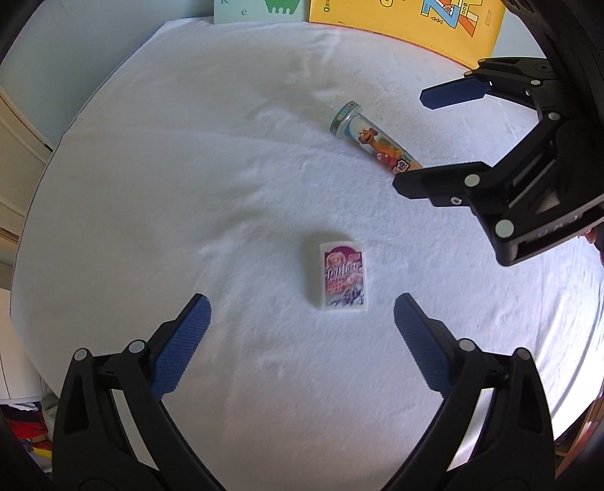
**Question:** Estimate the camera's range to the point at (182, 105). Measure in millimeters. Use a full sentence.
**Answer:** The point at (182, 105) is at a depth of 169mm.

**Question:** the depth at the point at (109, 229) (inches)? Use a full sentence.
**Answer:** The distance between the lens and the point at (109, 229) is 6in.

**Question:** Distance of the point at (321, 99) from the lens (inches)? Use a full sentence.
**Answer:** The point at (321, 99) lies at roughly 7in from the camera.

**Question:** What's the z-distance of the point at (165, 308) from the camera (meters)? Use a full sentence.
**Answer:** The point at (165, 308) sits 0.14m from the camera.

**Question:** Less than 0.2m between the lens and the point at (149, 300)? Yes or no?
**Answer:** yes

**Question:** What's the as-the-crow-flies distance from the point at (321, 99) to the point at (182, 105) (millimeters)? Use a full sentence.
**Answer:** Between the point at (321, 99) and the point at (182, 105), the distance is 131mm.

